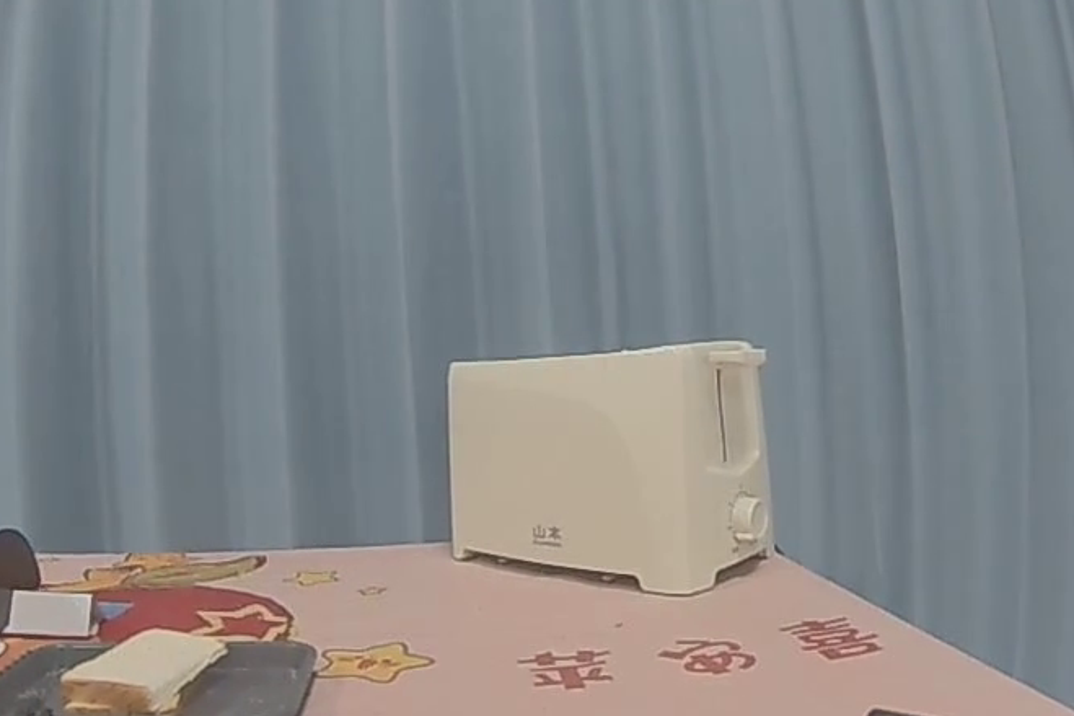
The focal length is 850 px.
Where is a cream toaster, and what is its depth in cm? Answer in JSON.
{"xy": [633, 457], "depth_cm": 54.1}
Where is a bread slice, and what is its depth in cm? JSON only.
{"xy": [144, 674], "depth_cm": 34.8}
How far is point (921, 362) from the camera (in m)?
1.24
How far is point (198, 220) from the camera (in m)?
1.23
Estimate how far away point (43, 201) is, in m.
1.22
